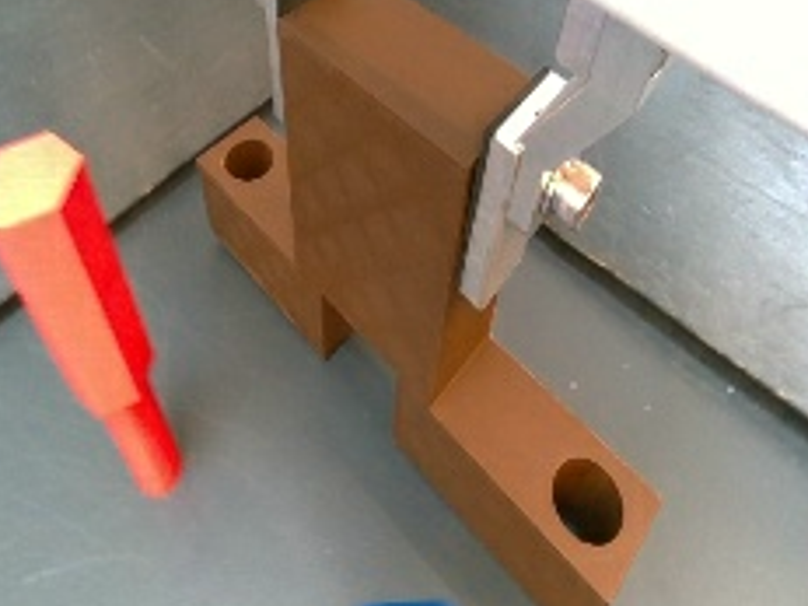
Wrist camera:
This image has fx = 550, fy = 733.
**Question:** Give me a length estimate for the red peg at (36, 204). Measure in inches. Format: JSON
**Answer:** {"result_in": 3.9}

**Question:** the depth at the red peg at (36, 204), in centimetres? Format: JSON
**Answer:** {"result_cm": 11.0}

